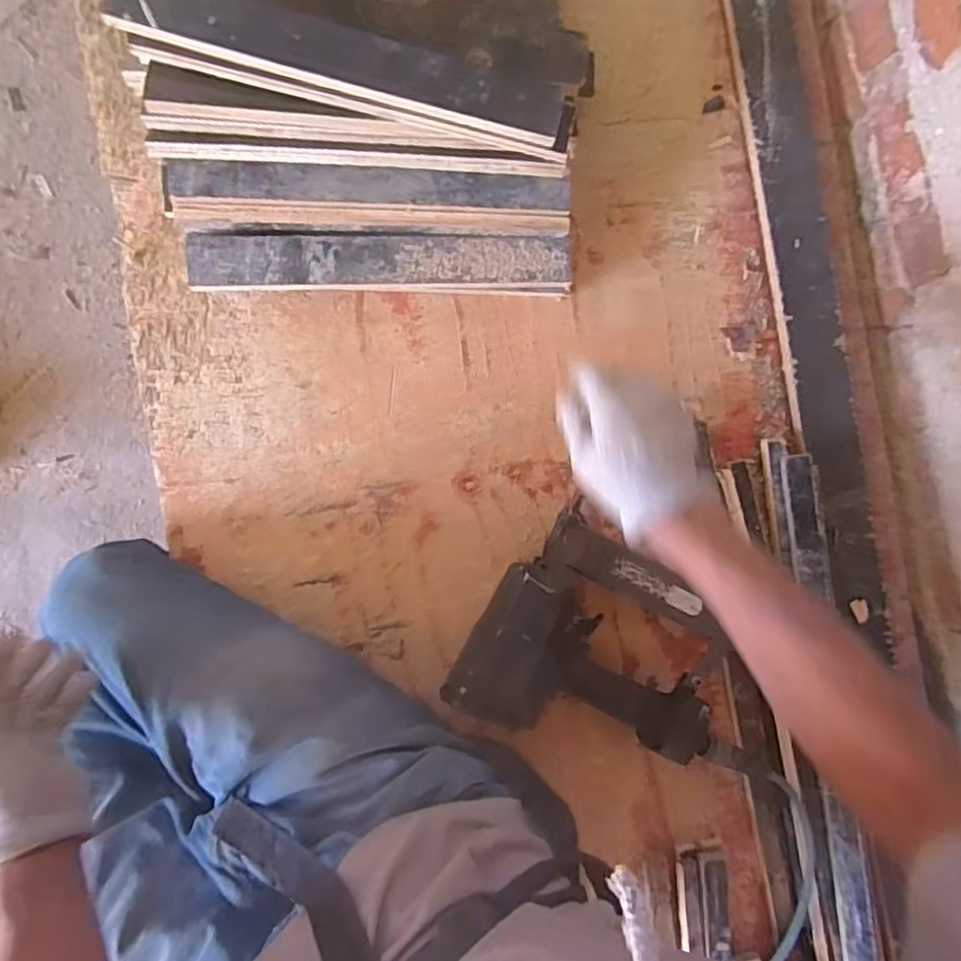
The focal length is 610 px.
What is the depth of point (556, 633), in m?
0.594
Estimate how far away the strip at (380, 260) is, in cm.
60.6
